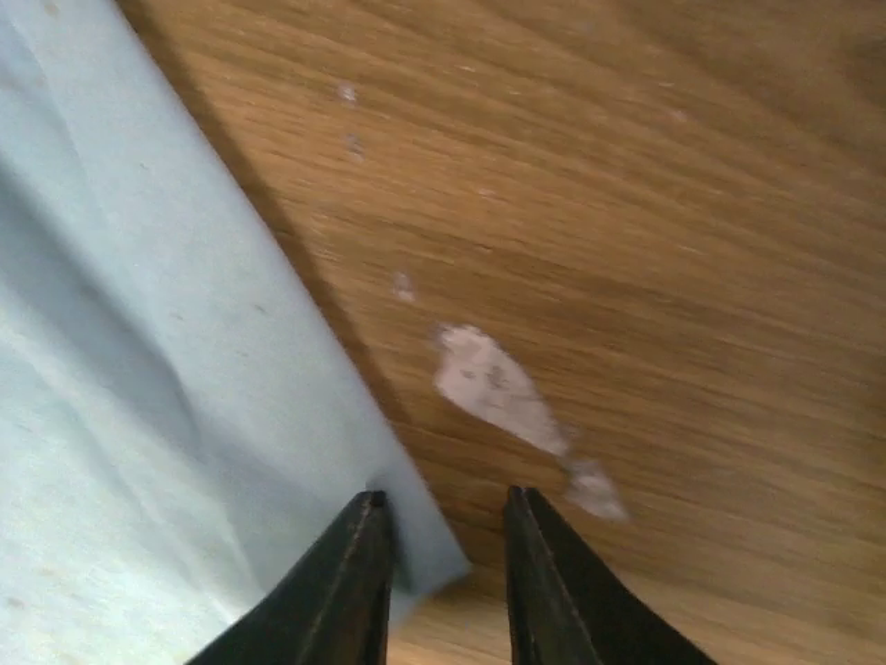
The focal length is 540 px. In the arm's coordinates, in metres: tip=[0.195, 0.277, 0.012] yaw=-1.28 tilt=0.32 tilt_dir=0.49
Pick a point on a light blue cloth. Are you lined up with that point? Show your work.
Light blue cloth: at (191, 426)
Going straight down, the gripper lands at: (448, 515)
Error right in the picture ≈ -0.046 m
Error up in the picture ≈ 0.016 m
Picture right, in the arm's axes = (cos(yaw), sin(yaw)) = (cos(-1.28), sin(-1.28)) = (0.287, -0.958)
Picture up, in the arm's axes = (-sin(yaw), cos(yaw)) = (0.958, 0.287)
Move = error right × picture right + error up × picture up = -0.046 × (0.287, -0.958) + 0.016 × (0.958, 0.287) = (0.002, 0.049) m
Goal = tip + move = (0.195, 0.277) + (0.002, 0.049) = (0.197, 0.326) m
Length of the move = √(0.002² + 0.049²) = 0.049 m
Lined up (within 0.02 m)? 0.049 ≥ 0.02, so no
